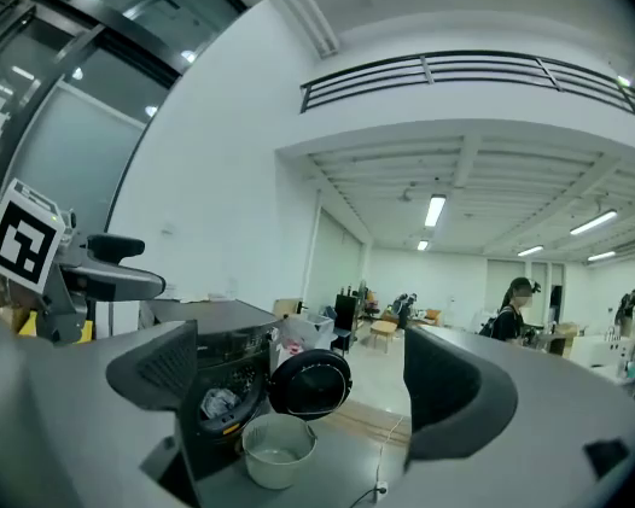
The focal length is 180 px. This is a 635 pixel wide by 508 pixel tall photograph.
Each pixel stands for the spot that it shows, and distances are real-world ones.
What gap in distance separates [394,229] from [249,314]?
458.6 cm

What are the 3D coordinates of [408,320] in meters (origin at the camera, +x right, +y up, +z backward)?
(2.767, -2.024, -5.170)

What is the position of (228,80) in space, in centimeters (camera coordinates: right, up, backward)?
(-78.3, 159.0, -112.1)

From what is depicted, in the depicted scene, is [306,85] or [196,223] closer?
[196,223]

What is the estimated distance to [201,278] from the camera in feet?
4.174

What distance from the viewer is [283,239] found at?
2.168 m

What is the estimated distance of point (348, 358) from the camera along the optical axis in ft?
9.800

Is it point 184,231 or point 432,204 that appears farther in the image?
point 432,204

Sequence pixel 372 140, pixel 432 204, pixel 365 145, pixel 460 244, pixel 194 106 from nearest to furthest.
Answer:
pixel 194 106 → pixel 372 140 → pixel 365 145 → pixel 432 204 → pixel 460 244

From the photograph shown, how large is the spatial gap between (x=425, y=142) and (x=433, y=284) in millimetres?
4850

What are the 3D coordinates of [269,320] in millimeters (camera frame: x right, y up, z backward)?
(-231, -332, -859)

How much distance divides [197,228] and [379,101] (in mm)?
1922

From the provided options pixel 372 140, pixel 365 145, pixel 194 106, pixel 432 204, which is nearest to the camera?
pixel 194 106

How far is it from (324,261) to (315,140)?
2324 mm

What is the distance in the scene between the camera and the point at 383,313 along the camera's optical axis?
565.7 centimetres

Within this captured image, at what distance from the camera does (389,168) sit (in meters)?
2.236

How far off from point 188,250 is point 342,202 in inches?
115.05

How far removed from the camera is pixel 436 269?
527.2 centimetres

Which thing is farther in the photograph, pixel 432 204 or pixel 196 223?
pixel 432 204

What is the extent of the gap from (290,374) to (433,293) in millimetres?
5759

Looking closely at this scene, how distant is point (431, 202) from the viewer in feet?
7.314

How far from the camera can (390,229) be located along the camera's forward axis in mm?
4746

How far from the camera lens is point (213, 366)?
564mm
